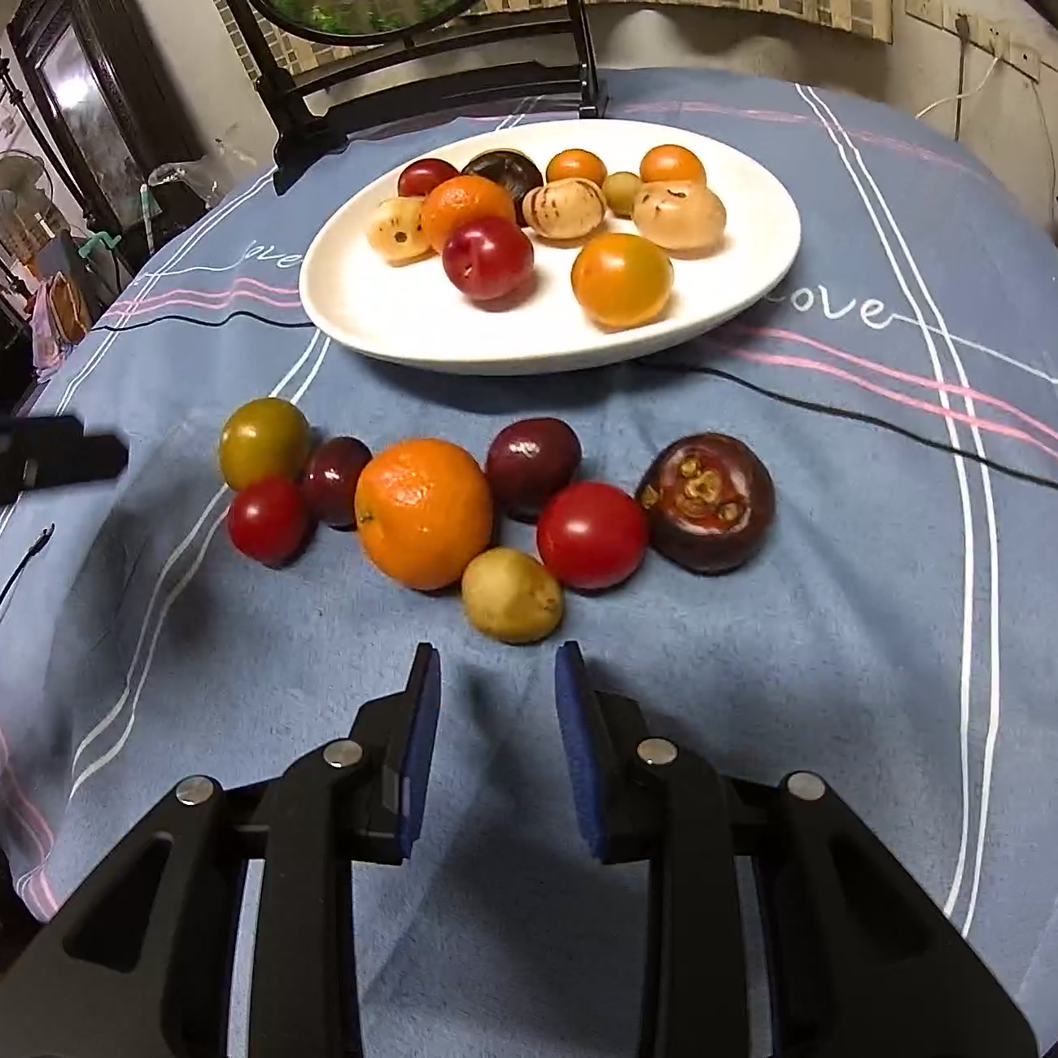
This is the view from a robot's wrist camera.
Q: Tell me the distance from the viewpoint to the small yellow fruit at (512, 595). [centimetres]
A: 12.9 cm
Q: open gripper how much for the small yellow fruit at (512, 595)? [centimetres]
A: 2.9 cm
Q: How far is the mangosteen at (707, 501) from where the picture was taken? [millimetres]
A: 132 mm
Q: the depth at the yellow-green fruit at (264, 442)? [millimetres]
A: 174 mm
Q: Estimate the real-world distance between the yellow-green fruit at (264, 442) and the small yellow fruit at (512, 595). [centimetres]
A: 11.5 cm
